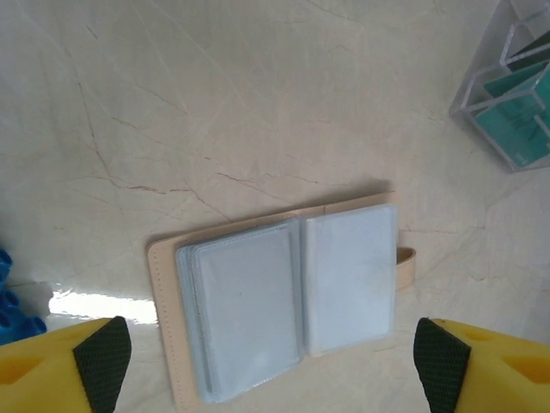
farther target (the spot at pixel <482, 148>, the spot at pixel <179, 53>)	the spot at pixel <482, 148>
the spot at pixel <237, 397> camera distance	0.21 meters
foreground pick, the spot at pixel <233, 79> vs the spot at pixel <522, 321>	the spot at pixel <233, 79>
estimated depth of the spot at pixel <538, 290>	0.38 meters
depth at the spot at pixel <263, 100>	0.17 meters
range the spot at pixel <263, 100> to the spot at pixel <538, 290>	0.40 meters
